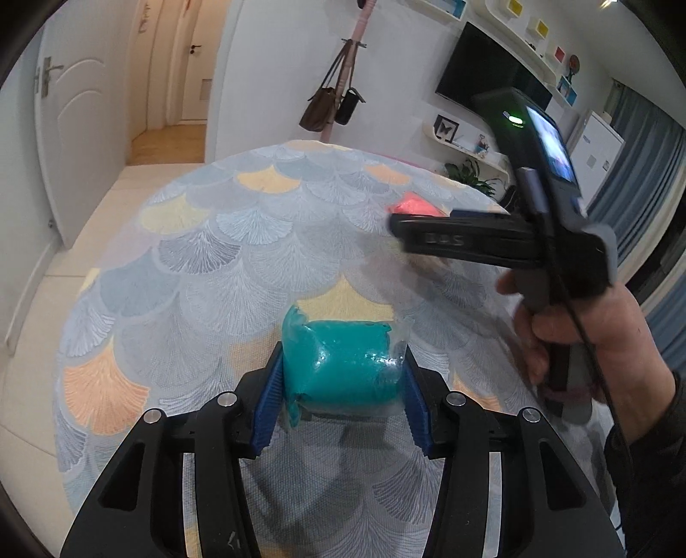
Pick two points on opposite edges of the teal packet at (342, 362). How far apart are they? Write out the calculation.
Real size ≈ 4.7 cm
Opposite edges: (284, 366), (402, 359)
Apparent size = √((402 - 284)² + (366 - 359)²) = 118 px
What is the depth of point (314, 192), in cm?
21.1
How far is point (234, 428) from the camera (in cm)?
6.3
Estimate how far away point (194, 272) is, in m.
0.126
